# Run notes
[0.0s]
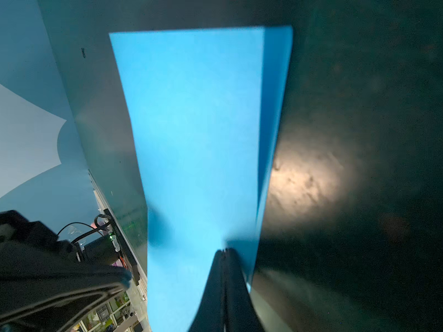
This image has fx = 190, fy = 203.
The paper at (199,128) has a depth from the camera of 7.2 cm.
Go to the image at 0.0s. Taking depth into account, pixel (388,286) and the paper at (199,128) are 6.9 cm apart.
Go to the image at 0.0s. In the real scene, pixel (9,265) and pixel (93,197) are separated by 66.2 cm, point to point.
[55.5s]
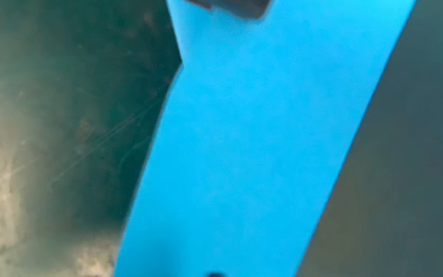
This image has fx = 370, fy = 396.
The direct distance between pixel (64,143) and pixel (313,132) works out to 10.4 cm.
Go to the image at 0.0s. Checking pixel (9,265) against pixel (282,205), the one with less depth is pixel (282,205).
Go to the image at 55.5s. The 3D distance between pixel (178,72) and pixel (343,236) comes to 10.2 cm.
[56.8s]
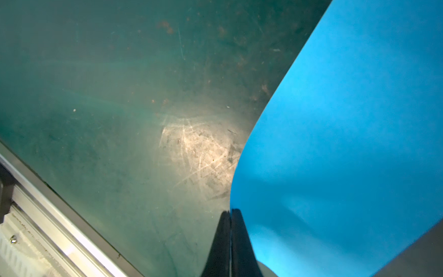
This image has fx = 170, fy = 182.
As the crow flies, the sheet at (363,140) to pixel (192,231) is 13.6 cm.
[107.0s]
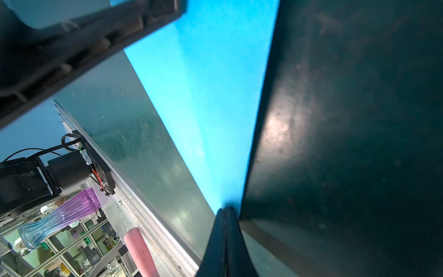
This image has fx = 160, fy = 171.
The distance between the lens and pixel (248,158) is 7.1 cm.
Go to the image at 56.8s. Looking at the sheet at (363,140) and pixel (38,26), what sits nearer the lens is the sheet at (363,140).
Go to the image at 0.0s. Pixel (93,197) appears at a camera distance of 66.8 cm.
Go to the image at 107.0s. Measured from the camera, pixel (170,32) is 6.7 cm away.
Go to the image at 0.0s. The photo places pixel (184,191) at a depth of 10.1 cm.
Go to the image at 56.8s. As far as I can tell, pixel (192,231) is 14.9 cm from the camera.
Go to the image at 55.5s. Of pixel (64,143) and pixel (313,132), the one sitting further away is pixel (313,132).
